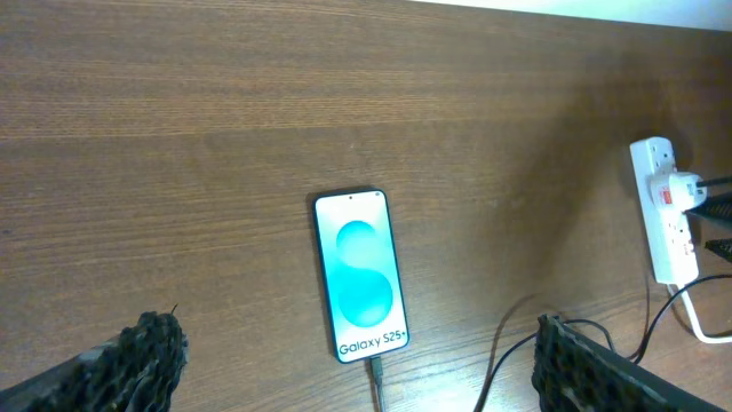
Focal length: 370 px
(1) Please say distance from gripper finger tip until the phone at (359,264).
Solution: Looks like 26.6 cm.
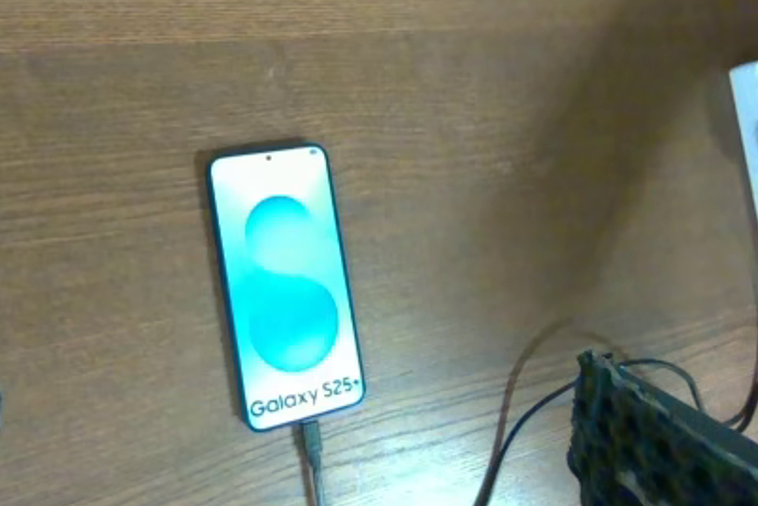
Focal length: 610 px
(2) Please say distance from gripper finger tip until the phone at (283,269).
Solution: Looks like 26.6 cm.
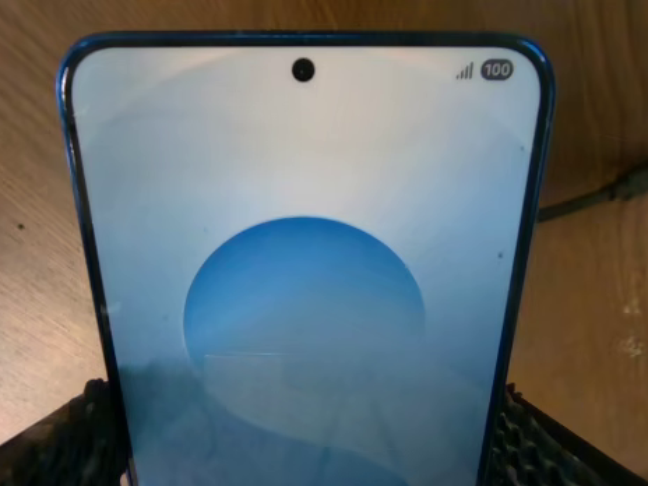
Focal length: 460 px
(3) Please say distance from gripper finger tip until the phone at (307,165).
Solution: Looks like 5.3 cm.
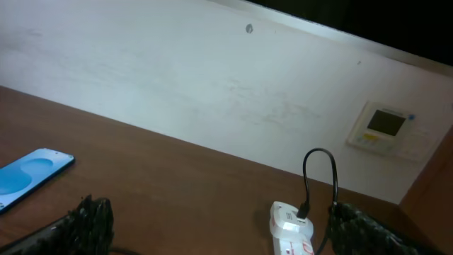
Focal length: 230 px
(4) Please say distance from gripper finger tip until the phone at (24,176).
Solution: Looks like 43.4 cm.
